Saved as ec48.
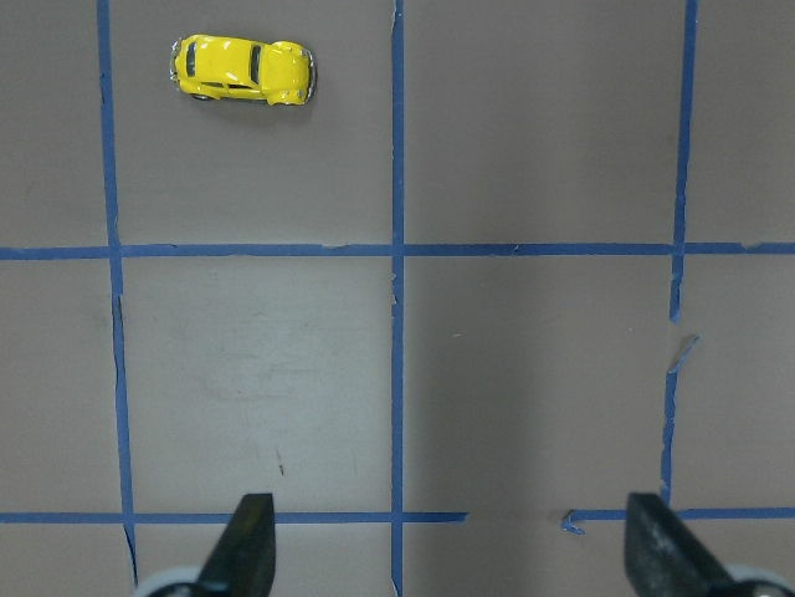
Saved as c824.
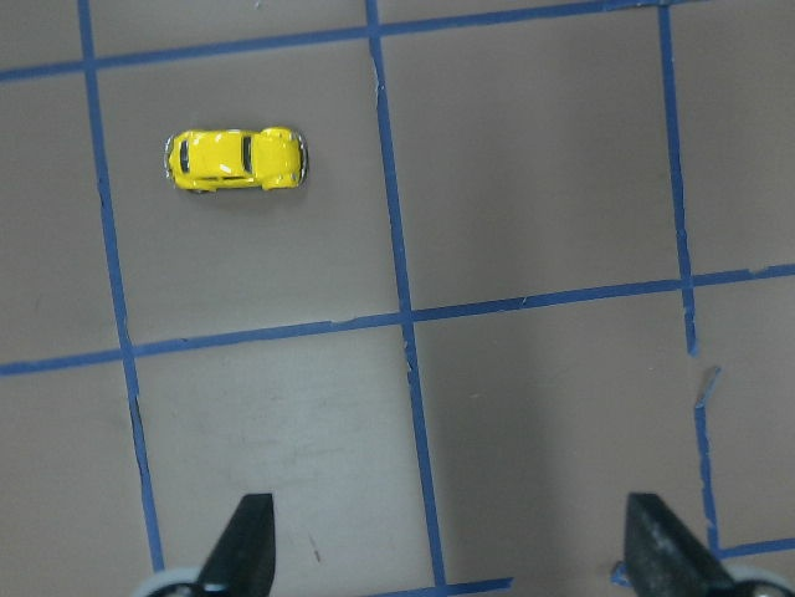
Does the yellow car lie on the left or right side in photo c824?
left
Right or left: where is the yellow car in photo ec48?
left
